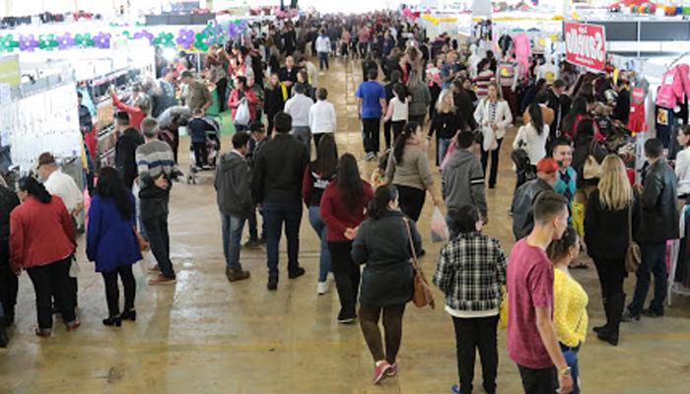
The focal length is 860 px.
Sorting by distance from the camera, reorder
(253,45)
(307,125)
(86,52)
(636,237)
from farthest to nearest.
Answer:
(253,45) > (86,52) > (307,125) > (636,237)

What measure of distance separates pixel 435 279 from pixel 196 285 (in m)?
3.57

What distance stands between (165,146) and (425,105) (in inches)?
223

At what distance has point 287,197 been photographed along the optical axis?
7496mm

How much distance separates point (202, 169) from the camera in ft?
42.0

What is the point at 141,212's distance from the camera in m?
7.72

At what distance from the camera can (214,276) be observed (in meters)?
8.30

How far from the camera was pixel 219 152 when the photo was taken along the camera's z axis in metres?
13.8

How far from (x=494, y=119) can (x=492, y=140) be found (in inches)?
10.2

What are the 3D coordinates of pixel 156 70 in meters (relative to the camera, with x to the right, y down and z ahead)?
(-4.08, -2.74, 18.64)

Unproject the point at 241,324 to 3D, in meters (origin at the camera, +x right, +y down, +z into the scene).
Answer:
(-0.85, 1.04, 7.01)

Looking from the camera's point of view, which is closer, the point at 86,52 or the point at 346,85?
the point at 86,52

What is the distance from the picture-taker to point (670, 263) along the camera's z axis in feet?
23.7

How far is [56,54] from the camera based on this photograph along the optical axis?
19219mm

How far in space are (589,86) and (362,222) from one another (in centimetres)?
633

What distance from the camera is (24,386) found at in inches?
233

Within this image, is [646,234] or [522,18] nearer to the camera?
[646,234]

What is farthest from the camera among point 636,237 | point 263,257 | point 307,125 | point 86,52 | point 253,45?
point 253,45

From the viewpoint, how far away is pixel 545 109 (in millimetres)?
10078

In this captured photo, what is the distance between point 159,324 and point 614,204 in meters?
3.70

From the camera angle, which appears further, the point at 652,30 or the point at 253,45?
the point at 253,45

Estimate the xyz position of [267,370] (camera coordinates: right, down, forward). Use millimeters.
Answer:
(-548, 1232, 6102)

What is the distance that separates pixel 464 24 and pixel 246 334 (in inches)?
1073
